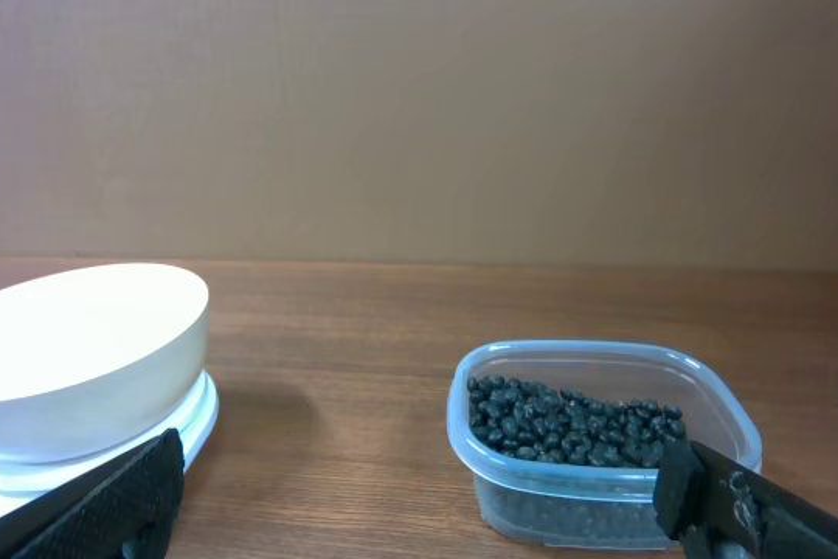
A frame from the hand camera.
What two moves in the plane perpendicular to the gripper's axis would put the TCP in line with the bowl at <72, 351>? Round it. Go 27 cm to the left and 14 cm down.
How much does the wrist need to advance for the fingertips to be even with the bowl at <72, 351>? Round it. Approx. 25 cm.
